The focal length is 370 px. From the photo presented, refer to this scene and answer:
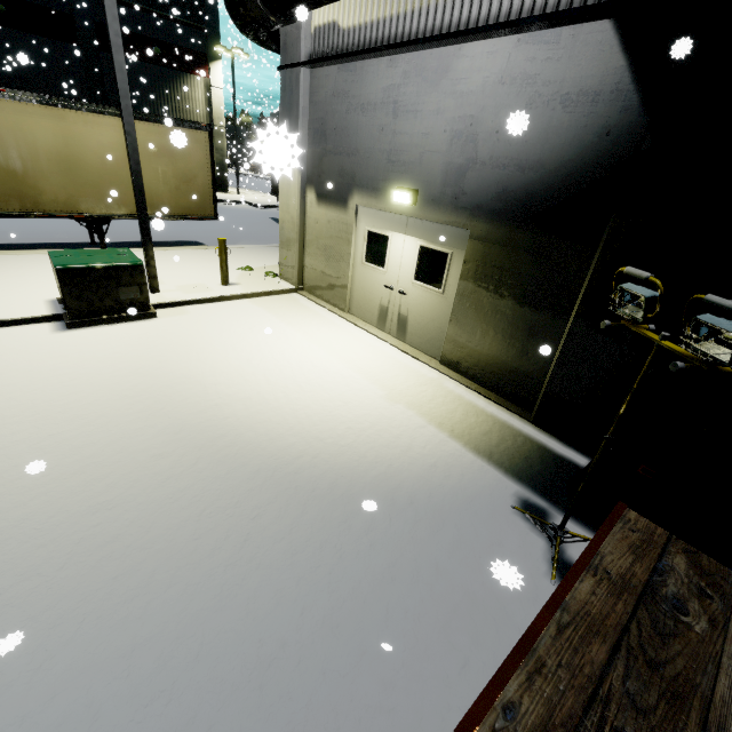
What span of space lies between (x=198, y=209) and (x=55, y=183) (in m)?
3.67

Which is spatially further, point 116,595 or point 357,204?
point 357,204

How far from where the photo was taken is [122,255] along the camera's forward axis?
7352 millimetres

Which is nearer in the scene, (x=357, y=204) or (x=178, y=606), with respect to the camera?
(x=178, y=606)

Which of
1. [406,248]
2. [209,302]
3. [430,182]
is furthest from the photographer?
[209,302]

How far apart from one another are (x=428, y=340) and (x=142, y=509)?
17.9 feet

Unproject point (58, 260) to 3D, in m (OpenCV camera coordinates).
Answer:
(-5.55, -1.91, 6.61)

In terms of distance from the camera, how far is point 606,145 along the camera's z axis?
14.5ft

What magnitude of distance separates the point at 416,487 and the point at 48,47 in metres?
33.9

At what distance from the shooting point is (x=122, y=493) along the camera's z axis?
3.73 meters

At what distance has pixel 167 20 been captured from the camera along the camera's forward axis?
25.1 meters

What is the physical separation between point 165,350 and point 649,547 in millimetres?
6925

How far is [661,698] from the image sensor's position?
36.7 inches

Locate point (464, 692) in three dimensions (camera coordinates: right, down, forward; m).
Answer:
(0.70, 2.32, 2.60)

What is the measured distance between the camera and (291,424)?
503 cm

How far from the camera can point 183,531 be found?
3445mm

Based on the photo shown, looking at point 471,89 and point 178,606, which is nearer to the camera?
point 178,606

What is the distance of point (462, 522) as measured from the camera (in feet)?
12.8

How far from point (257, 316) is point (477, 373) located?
499 cm

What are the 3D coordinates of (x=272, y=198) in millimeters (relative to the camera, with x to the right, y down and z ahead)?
(-8269, -14865, 32469)

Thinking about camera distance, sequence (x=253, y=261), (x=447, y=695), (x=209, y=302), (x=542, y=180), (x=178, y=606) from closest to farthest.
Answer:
(x=447, y=695) → (x=178, y=606) → (x=542, y=180) → (x=209, y=302) → (x=253, y=261)

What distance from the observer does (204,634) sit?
8.97ft

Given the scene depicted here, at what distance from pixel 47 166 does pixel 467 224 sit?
1095 cm
